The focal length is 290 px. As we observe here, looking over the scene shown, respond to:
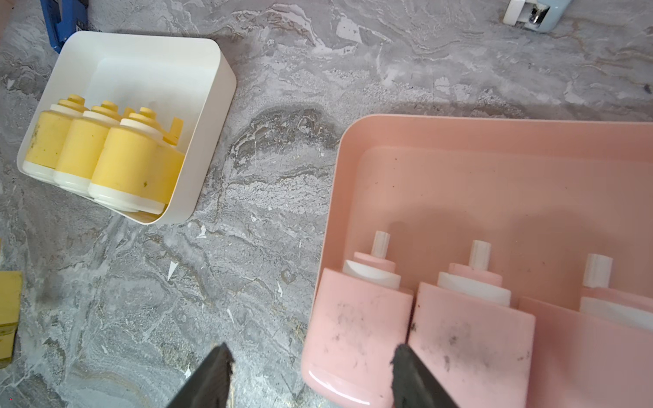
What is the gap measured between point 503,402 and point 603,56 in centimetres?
24.3

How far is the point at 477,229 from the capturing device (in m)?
0.225

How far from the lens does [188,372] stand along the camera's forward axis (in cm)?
27.0

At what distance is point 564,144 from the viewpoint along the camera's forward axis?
0.677 ft

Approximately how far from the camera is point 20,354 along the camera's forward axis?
13.20 inches

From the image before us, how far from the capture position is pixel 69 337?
31.9cm

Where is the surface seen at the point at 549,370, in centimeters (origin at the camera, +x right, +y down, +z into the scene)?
(10.7, 7.4, 14.7)

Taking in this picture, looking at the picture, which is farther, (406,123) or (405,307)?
(406,123)

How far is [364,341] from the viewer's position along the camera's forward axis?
15.7 centimetres

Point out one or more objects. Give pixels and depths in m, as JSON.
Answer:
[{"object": "pink tray", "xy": [543, 134], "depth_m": 0.201}]

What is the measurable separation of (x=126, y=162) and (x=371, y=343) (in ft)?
0.754

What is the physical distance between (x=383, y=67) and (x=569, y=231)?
190mm

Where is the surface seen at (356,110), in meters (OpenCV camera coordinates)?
(0.027, -0.083, 0.274)

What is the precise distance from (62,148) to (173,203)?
11.5cm

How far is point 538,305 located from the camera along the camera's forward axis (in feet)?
0.574

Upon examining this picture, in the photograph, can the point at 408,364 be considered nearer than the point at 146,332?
Yes

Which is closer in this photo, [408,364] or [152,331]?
[408,364]

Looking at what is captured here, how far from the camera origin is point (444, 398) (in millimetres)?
72
